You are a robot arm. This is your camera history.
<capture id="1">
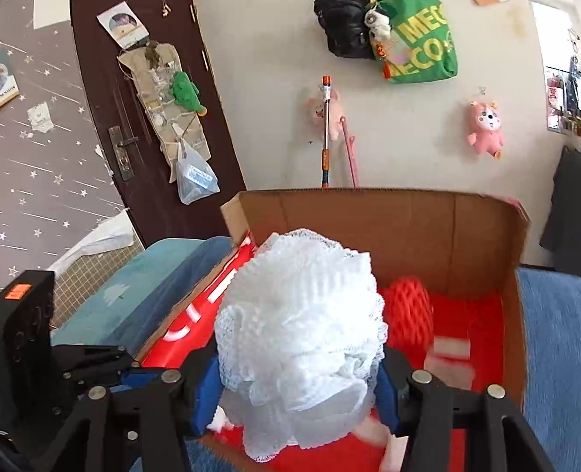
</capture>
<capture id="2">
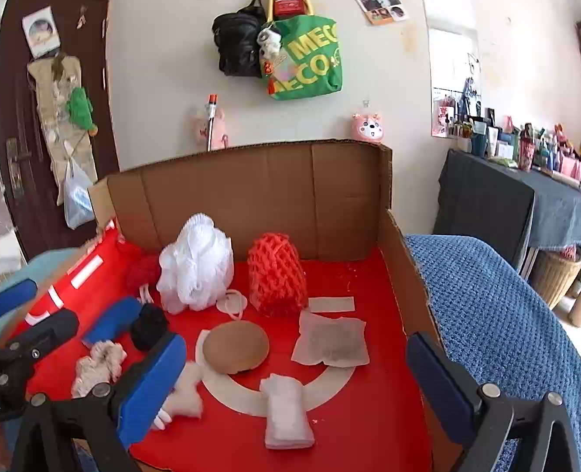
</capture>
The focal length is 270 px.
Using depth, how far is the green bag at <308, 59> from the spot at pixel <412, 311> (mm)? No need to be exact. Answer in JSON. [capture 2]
{"estimate_mm": 1070}

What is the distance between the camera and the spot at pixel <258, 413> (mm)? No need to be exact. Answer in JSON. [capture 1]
{"estimate_mm": 82}

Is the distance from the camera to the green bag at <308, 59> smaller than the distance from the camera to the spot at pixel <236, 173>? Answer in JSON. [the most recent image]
{"estimate": false}

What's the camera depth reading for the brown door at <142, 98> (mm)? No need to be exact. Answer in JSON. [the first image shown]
{"estimate_mm": 995}

